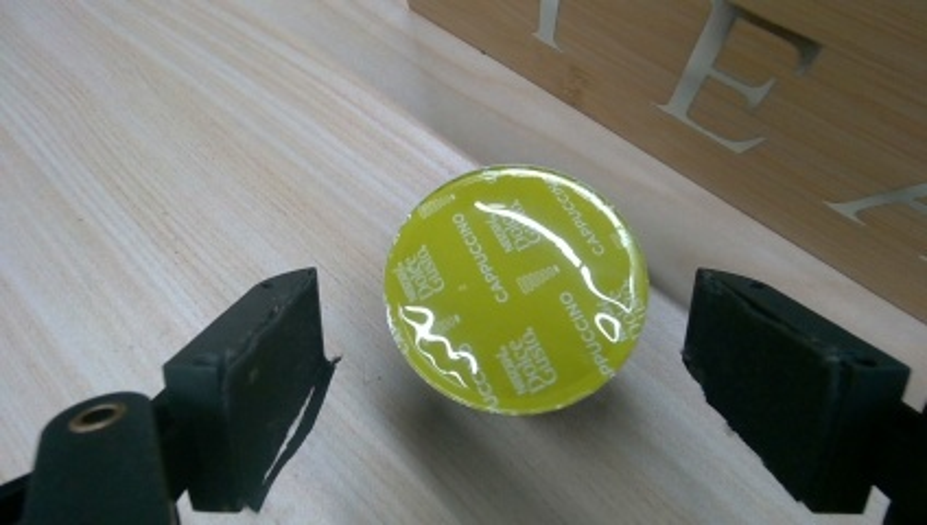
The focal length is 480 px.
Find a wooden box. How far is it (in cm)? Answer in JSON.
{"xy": [700, 86], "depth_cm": 11.6}
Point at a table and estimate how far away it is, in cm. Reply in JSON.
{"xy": [165, 165], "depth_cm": 16.1}
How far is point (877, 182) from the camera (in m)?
0.103
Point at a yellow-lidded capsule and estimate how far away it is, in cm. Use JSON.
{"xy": [517, 287], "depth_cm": 9.3}
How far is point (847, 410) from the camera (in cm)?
6.2
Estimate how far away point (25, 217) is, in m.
0.157
